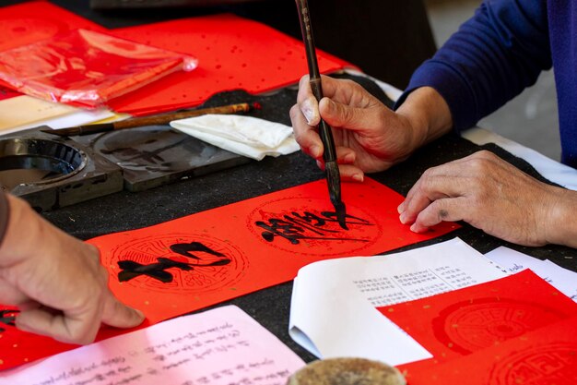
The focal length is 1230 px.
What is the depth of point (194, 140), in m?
1.343
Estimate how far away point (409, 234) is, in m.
1.188
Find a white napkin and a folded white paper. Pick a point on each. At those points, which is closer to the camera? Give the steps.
White napkin: at (241, 134), depth ≈ 134.6 cm
Folded white paper: at (371, 286), depth ≈ 108.8 cm
Comparison: 108.8 < 134.6
Closer: folded white paper
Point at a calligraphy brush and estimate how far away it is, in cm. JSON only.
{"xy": [146, 121], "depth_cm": 135.3}
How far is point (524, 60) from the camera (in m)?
1.506
